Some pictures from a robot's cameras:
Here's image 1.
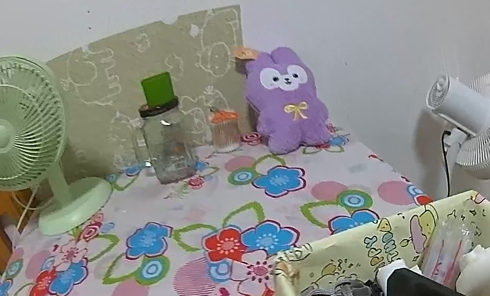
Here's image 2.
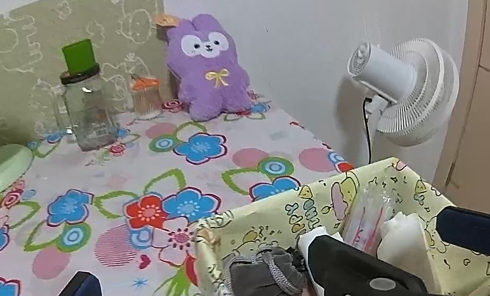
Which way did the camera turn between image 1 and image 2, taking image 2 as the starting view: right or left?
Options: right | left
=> left
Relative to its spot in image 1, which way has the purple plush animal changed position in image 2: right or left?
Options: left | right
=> left
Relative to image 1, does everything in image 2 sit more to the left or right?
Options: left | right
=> left
